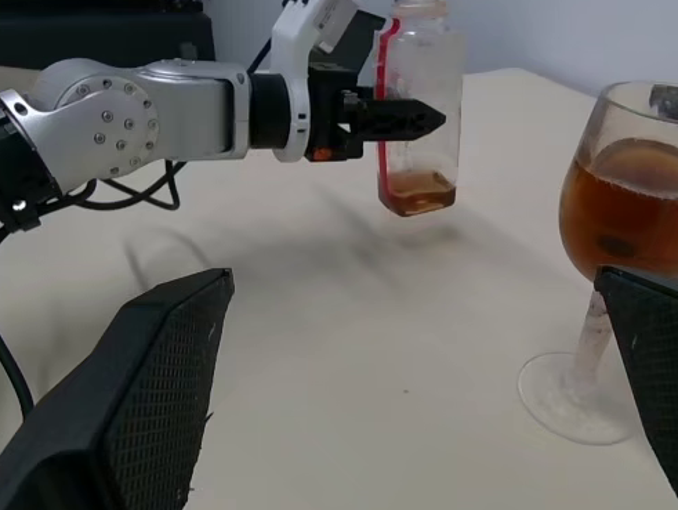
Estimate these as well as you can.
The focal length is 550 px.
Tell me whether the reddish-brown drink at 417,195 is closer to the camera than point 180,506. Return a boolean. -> False
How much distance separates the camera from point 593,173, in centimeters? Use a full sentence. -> Measured from the camera, point 593,173 is 21.0 centimeters away.
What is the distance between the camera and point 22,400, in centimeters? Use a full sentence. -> Seen from the camera, point 22,400 lies at a depth of 27.6 centimeters.
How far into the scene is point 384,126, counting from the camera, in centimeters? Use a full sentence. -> The depth of point 384,126 is 34.6 centimeters.
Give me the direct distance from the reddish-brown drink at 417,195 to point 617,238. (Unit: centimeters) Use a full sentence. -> The 3D distance between the reddish-brown drink at 417,195 and point 617,238 comes to 20.2 centimeters.
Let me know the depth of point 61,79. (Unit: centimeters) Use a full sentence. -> The camera is separated from point 61,79 by 26.6 centimeters.
